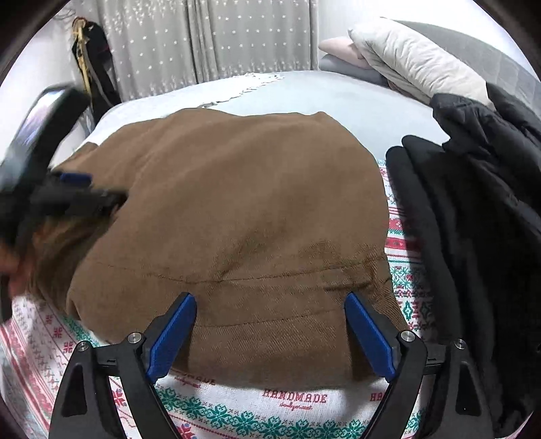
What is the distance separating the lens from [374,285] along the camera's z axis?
0.381 ft

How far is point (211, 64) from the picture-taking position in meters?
1.488

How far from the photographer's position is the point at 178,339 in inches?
3.42

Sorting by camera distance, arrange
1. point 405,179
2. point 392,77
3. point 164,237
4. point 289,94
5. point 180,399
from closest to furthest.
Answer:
point 180,399
point 164,237
point 405,179
point 289,94
point 392,77

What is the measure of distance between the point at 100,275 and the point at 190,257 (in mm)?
85

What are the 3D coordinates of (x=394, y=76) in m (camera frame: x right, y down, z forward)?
(0.677, -0.885, 0.744)

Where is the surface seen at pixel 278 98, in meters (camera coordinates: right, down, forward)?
(0.022, -0.437, 0.556)

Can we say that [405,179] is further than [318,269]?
Yes

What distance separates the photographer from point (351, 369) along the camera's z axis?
3.85 inches

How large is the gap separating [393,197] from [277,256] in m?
0.168

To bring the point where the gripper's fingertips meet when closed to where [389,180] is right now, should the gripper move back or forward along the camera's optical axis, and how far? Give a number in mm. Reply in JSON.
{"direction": "forward", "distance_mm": 100}

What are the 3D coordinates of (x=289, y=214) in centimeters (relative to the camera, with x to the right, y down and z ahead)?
(1.2, -1.5, 14.4)

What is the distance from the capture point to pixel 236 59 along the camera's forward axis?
1.548 metres

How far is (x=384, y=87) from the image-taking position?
0.876m

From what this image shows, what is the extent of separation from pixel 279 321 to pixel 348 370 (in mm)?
52

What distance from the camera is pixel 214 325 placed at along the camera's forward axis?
11.0cm

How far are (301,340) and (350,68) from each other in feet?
5.094

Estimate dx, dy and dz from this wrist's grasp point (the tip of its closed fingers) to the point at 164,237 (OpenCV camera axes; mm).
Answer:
(-80, -35, 9)

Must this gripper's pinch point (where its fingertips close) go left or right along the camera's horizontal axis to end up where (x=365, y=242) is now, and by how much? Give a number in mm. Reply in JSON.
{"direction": "right", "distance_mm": 61}

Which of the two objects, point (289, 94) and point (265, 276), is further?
point (289, 94)

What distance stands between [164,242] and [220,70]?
226.8 centimetres

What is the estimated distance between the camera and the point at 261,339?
0.340 ft

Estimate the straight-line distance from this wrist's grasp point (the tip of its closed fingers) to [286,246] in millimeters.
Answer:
31

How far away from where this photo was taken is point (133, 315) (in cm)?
11.3

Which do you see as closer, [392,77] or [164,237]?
[164,237]

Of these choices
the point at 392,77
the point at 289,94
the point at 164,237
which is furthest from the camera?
the point at 392,77

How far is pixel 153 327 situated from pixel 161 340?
1.1cm
